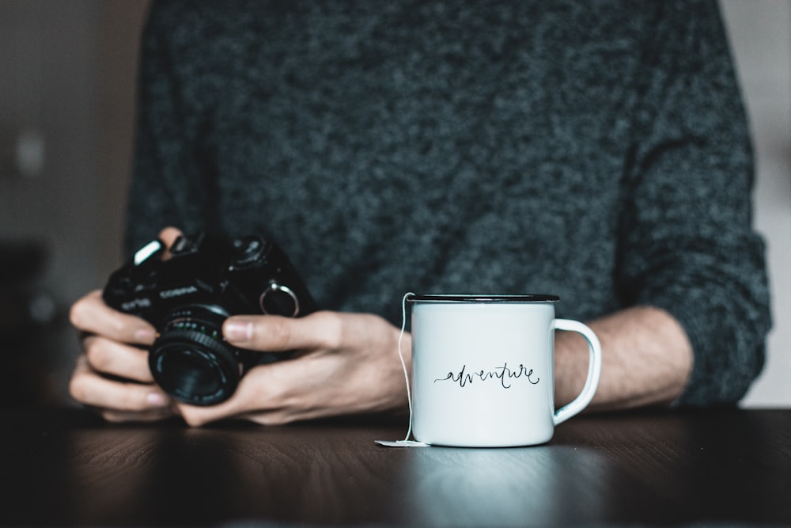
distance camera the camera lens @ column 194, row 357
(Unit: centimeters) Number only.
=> 80.5
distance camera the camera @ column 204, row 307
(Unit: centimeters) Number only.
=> 80.8
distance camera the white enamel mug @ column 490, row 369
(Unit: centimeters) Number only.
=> 71.5
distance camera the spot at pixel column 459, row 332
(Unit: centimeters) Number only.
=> 71.9
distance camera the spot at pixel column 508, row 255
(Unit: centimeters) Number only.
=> 114.7
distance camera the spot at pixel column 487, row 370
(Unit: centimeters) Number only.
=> 71.5
